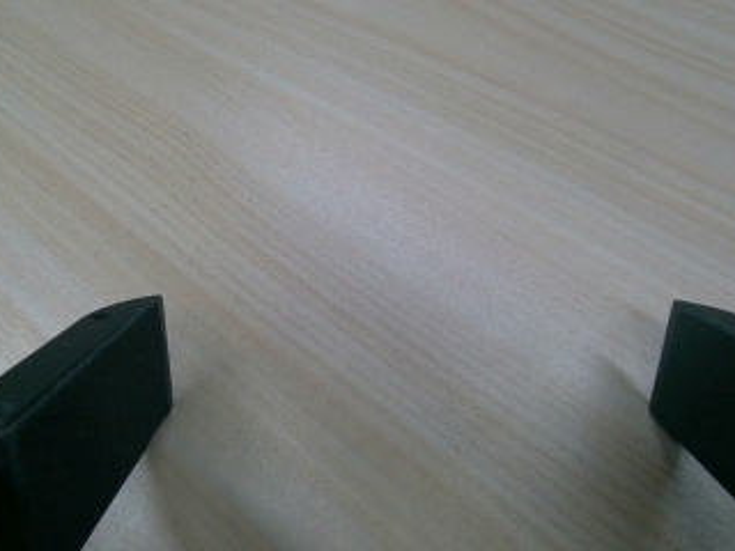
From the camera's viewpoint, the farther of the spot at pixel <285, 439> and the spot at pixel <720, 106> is the spot at pixel <720, 106>.
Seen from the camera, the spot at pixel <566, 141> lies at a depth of 5.0 in.
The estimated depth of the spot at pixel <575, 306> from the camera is 4.2 in.
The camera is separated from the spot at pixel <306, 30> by 5.7 in.
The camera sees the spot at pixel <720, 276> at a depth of 4.3 in.
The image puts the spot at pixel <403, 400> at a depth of 3.8 in.
